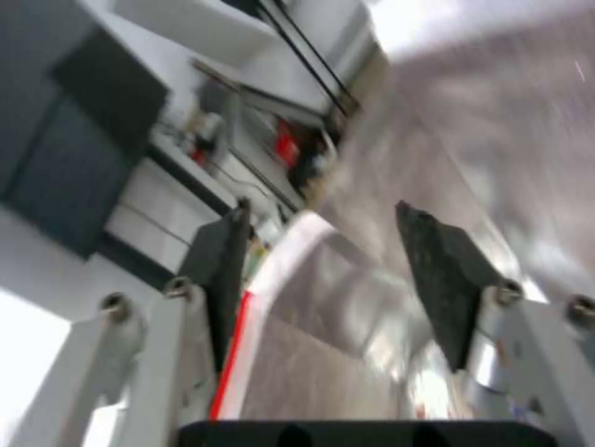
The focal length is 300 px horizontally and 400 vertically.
> I'd like the distance from the camera to point column 334, row 63. Give it in centimetres. Roughly is fine.
276 cm.
> In the actual world, point column 334, row 63 is how far from point column 265, row 344, in centimetres? Roughly is fine.
276 cm.
> Range to point column 123, row 286, in centimetres? Roughly is fine.
90 cm.
> How far from the camera would you say point column 116, row 285 is, in centimetres? Roughly is fine.
88 cm.
> For this image, determine the depth of point column 261, row 375. Give it in centimetres. Roughly is fine.
29 cm.
